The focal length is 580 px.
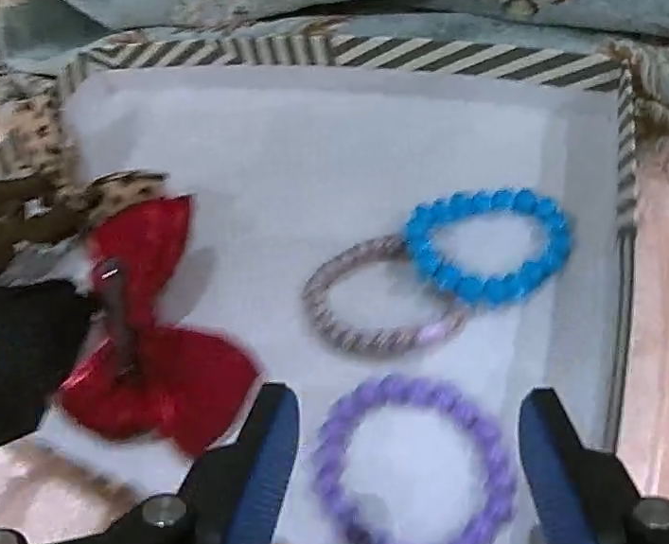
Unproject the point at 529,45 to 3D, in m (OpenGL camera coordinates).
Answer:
(0.097, 0.115, -0.265)

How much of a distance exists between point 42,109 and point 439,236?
231mm

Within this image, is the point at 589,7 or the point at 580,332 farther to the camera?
the point at 589,7

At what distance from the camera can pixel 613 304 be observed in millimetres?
185

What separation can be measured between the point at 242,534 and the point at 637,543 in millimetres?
59

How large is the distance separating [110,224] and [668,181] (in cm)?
25.5

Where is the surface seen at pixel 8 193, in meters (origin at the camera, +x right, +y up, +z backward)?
(-0.171, 0.038, -0.265)

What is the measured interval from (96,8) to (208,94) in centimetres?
12.8

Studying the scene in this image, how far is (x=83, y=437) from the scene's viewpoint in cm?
21.6

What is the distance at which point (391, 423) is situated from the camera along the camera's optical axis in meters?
0.194

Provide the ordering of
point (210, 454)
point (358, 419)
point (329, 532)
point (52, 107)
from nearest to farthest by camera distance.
point (210, 454)
point (329, 532)
point (358, 419)
point (52, 107)

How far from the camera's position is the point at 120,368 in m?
0.213

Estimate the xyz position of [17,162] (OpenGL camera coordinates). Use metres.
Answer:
(-0.195, 0.064, -0.311)

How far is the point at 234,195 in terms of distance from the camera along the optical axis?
10.83 inches

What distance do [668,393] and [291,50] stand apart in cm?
24.4

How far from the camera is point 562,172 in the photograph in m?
0.239

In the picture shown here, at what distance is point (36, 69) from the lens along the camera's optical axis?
0.393m

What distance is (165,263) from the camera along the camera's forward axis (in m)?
0.231

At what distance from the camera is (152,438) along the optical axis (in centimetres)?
21.0

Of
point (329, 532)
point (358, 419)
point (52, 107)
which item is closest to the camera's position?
point (329, 532)

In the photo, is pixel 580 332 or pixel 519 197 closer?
pixel 580 332

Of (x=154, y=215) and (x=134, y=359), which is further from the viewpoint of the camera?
(x=154, y=215)

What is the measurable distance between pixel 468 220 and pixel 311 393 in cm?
9.6
